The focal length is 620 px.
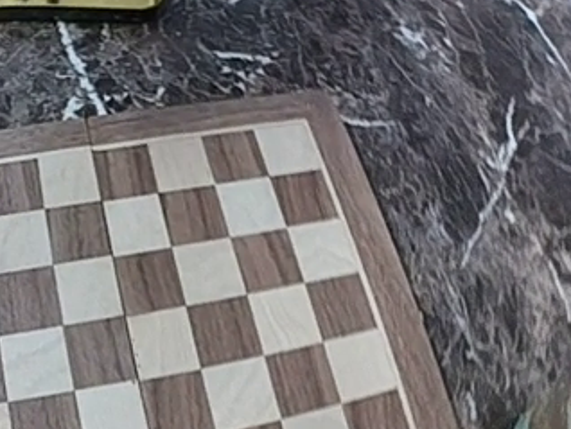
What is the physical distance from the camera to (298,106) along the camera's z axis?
35.3 cm

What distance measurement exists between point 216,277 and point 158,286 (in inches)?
1.10

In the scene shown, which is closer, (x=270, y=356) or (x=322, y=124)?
(x=270, y=356)

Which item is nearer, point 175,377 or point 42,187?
point 175,377

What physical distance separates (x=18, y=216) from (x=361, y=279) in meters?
0.17

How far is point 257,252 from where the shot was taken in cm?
30.2

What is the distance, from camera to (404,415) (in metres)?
0.28

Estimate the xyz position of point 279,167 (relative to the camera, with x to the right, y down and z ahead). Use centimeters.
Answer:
(-0.3, -2.5, 32.9)

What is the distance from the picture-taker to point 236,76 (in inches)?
15.50

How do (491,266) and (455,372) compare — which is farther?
(491,266)

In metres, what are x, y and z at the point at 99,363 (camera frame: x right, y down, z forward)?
(-0.080, 0.066, 0.255)

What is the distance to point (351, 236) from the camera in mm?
319

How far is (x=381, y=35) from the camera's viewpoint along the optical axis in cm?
45.5

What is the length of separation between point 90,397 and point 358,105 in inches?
10.22

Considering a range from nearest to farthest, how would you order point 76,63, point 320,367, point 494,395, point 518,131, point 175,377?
point 175,377 → point 320,367 → point 494,395 → point 76,63 → point 518,131

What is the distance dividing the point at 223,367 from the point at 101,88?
0.19m

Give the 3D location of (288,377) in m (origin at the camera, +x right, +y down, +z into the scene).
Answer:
(0.002, 0.074, 0.275)

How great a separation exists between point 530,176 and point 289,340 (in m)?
0.24

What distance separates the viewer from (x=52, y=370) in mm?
248

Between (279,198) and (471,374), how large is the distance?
149mm

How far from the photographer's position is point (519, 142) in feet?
1.45

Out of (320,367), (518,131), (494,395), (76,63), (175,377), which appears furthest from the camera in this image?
(518,131)

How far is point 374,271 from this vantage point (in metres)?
0.31
